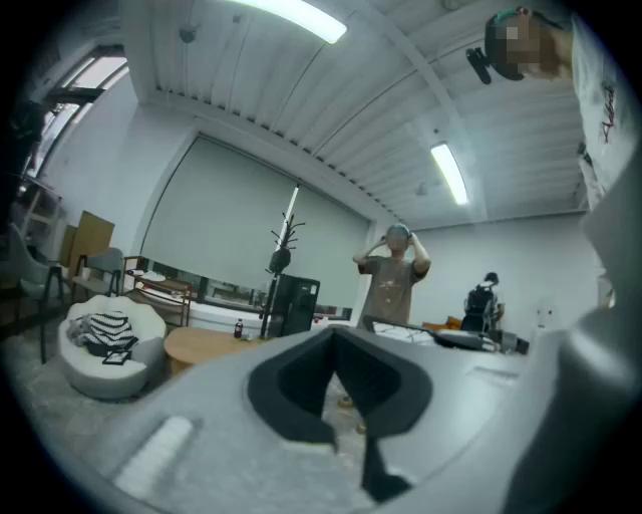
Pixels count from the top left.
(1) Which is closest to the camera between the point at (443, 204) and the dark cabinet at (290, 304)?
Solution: It's the dark cabinet at (290, 304).
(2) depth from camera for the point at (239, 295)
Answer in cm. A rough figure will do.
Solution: 187 centimetres, roughly.
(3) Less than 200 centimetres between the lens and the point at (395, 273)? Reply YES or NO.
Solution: YES.
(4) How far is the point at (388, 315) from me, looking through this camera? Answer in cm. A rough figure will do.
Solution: Roughly 100 centimetres from the viewpoint.
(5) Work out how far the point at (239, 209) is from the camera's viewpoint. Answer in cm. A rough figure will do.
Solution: The point at (239, 209) sits about 181 centimetres away.
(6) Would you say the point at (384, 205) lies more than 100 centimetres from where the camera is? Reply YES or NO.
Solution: YES.
